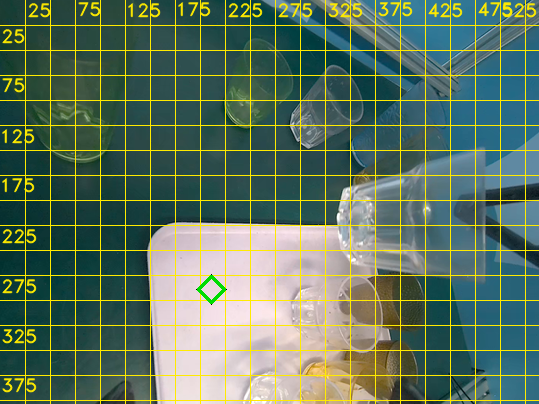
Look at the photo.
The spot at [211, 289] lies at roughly thirty centimetres from the camera.
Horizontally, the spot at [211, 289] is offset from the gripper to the left.
